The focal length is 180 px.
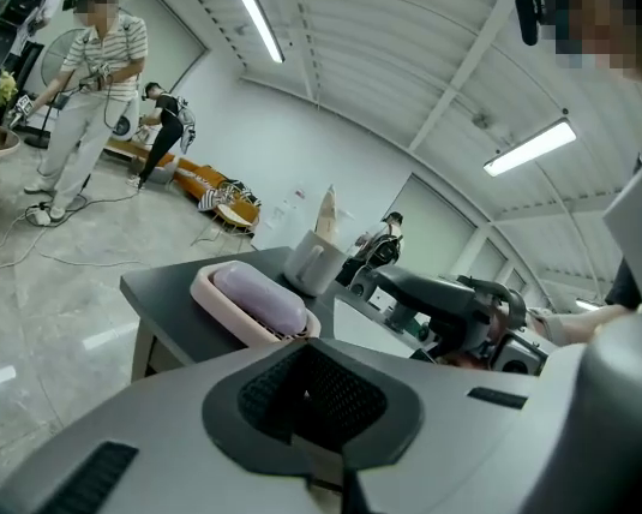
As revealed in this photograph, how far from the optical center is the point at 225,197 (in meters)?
2.44

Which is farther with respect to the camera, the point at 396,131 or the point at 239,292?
the point at 396,131

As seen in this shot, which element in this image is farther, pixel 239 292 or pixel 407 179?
pixel 407 179

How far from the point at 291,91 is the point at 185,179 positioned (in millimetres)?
2428

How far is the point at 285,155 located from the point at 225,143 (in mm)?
1311

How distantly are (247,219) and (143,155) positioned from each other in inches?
76.09

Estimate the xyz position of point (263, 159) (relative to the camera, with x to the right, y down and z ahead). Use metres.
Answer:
(-1.004, -1.749, 2.858)

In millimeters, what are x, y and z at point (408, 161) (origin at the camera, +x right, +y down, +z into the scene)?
(1498, -1575, 2689)

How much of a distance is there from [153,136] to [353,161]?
3524 mm

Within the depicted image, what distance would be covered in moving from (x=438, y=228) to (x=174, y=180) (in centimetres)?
481.3

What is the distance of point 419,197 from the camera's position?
2.81 meters

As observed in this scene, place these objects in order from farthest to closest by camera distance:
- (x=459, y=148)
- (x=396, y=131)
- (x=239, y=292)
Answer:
(x=396, y=131)
(x=459, y=148)
(x=239, y=292)

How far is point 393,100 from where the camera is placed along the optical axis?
192.2cm

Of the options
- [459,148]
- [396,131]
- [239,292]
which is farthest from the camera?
[396,131]

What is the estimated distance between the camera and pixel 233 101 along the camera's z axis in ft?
8.80

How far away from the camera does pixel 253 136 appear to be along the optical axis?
2.79 m

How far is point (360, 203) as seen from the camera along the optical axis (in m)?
2.87

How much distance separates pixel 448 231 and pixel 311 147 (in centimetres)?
276.1

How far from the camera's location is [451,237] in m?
2.83

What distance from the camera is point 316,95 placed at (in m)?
2.45

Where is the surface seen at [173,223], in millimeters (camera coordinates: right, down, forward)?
(-1657, -362, 1639)

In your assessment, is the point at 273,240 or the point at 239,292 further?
the point at 273,240

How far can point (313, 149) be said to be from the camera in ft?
9.11
